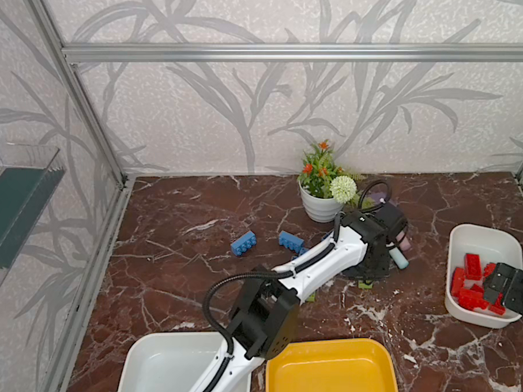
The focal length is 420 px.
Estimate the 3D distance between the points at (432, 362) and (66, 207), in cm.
91.1
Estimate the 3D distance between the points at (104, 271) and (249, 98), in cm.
55.9
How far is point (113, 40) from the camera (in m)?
0.96
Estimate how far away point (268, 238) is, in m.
1.09
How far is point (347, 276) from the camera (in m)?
0.92
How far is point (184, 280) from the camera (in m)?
1.02
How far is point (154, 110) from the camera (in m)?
1.10
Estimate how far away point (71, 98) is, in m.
1.02
